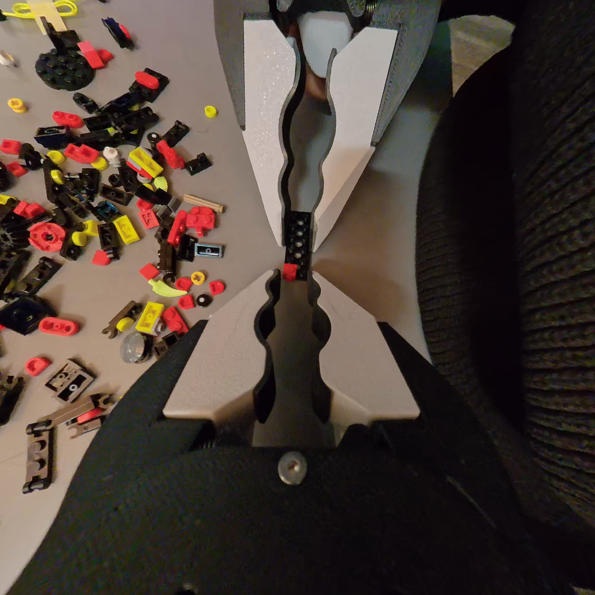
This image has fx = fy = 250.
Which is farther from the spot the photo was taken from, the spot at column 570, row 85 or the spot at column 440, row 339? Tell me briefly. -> The more distant is the spot at column 440, row 339.
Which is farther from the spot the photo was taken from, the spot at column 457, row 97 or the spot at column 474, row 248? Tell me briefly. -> The more distant is the spot at column 457, row 97.
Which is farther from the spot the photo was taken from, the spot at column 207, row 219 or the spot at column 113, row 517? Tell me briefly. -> The more distant is the spot at column 207, row 219.
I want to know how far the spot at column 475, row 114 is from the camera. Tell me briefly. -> About 161 millimeters from the camera.
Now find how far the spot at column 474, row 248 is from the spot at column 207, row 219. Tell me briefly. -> roughly 158 millimeters
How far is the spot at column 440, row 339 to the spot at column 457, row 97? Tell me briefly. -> 178 millimeters or so.
